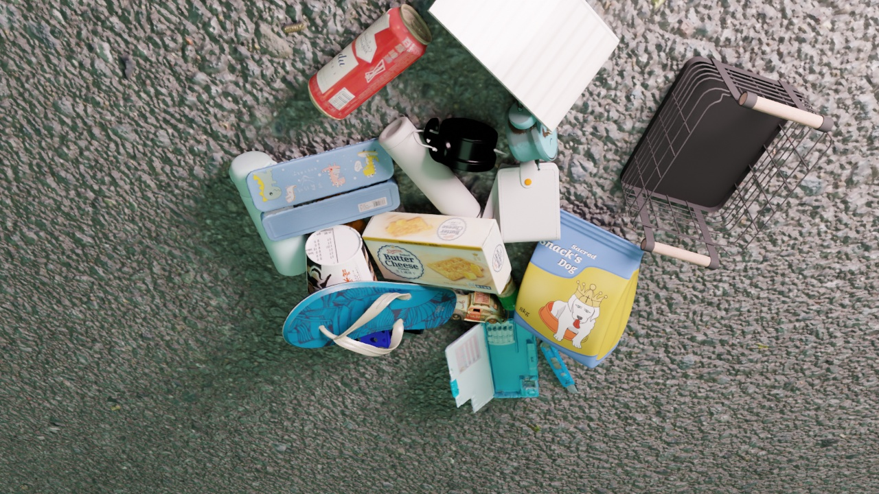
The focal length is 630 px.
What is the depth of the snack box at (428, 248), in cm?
95.3
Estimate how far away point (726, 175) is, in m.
0.750
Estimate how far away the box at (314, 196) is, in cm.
91.6
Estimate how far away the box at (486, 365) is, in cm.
116.5
